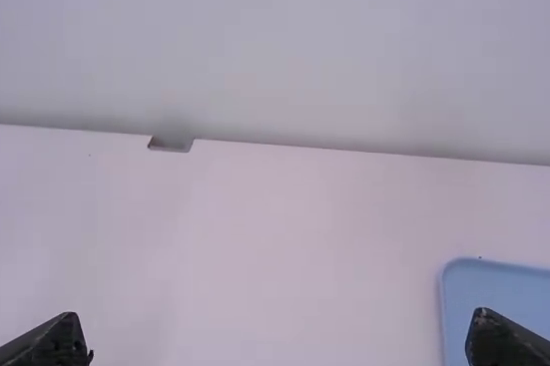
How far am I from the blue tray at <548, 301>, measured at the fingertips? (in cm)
41.9 cm
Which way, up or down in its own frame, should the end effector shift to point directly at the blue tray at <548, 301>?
down
